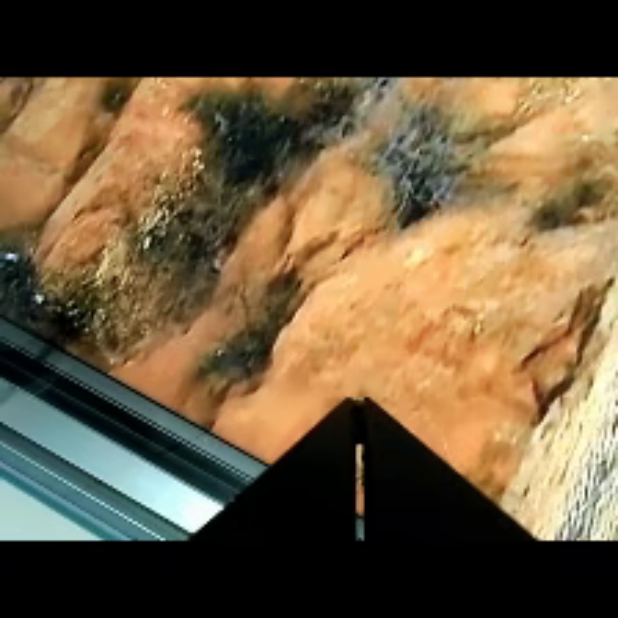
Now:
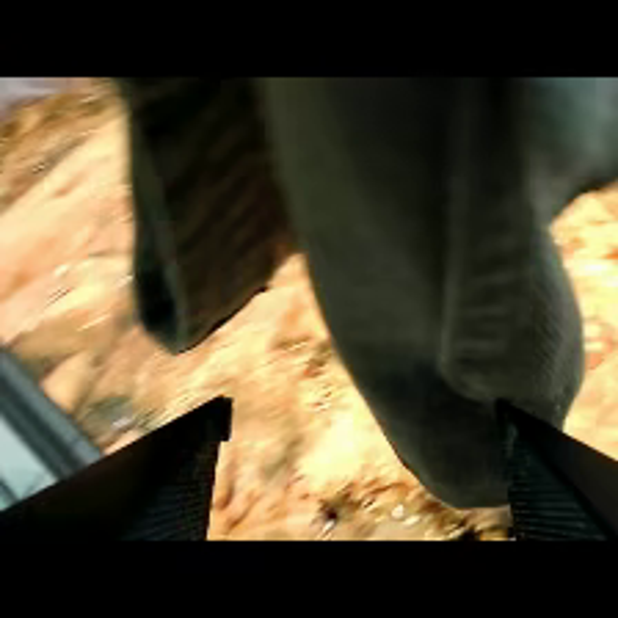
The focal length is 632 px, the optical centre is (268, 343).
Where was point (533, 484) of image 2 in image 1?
on the gripper
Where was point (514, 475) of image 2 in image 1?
on the gripper
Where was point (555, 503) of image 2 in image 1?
on the gripper
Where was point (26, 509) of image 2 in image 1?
on the gripper
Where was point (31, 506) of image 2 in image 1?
on the gripper
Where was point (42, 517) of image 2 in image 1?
on the gripper
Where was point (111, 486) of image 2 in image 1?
on the gripper
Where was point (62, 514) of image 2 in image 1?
on the gripper
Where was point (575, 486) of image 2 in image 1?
on the gripper
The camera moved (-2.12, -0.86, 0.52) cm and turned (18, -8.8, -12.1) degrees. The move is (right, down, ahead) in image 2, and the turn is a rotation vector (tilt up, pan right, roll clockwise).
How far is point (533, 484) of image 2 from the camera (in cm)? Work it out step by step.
In image 1: it moves with the camera, so can't triangulate
Depth by eye ≈ 13.7 cm
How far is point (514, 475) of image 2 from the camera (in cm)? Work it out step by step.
In image 1: it moves with the camera, so can't triangulate
Depth by eye ≈ 14.7 cm
